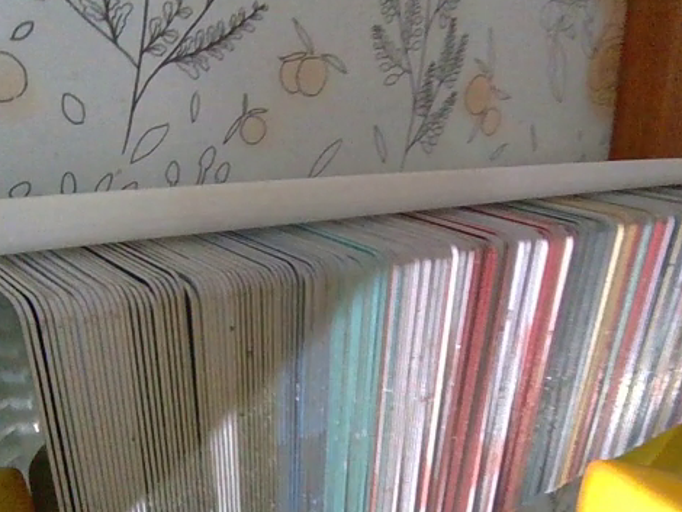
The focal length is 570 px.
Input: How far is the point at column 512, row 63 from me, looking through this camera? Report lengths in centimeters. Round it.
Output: 18 centimeters.
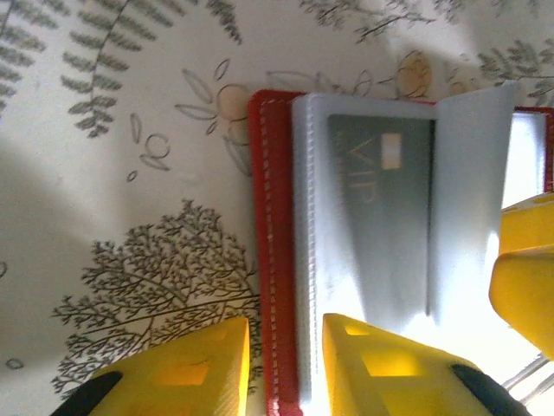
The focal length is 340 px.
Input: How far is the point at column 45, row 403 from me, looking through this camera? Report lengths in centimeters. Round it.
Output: 8 centimeters.
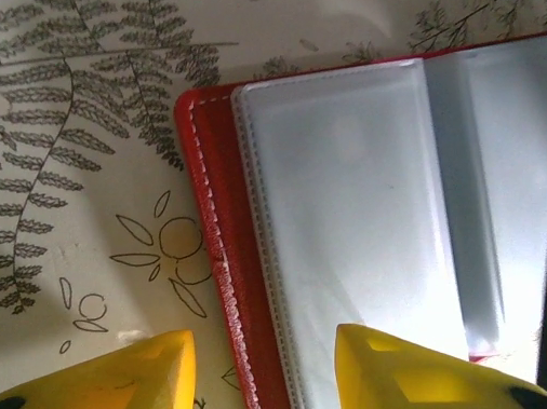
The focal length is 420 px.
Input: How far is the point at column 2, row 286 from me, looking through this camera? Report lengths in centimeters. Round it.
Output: 8 centimeters.
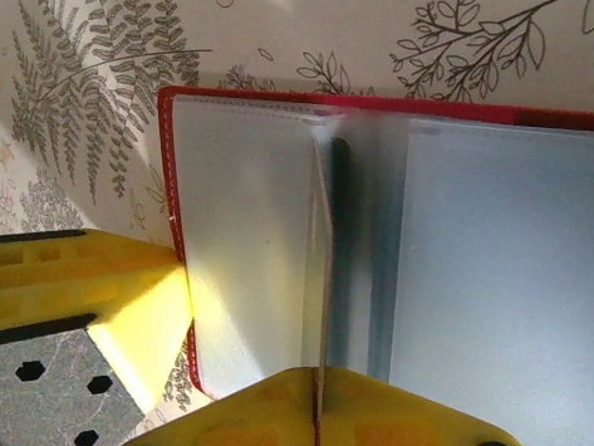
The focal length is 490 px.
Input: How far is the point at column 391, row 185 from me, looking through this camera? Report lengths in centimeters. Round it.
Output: 10 centimeters.
